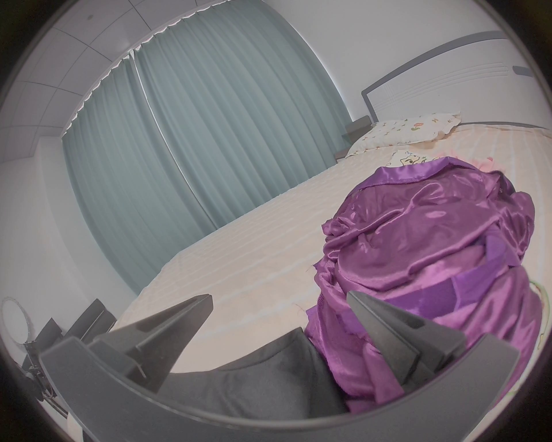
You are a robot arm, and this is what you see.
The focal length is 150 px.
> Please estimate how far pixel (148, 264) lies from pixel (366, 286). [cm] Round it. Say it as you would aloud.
two hundred nine centimetres
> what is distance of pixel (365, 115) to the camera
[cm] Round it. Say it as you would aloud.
one hundred two centimetres
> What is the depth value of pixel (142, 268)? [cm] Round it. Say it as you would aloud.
one hundred thirty-nine centimetres
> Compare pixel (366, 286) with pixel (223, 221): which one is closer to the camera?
pixel (366, 286)
